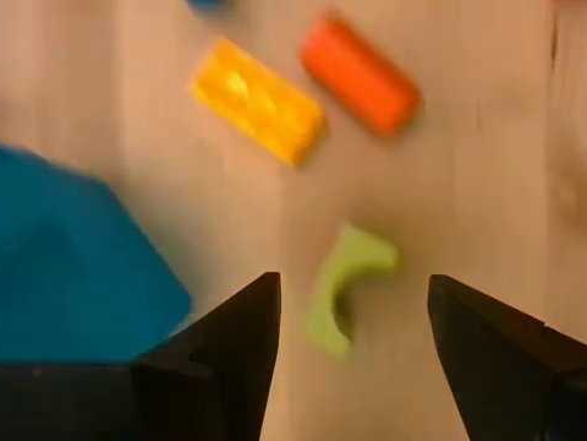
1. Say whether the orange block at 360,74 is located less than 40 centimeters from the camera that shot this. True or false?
True
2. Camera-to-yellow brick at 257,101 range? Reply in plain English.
It's about 20.1 centimeters away.
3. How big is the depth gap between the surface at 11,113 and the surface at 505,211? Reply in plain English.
That's about 3.6 centimeters.
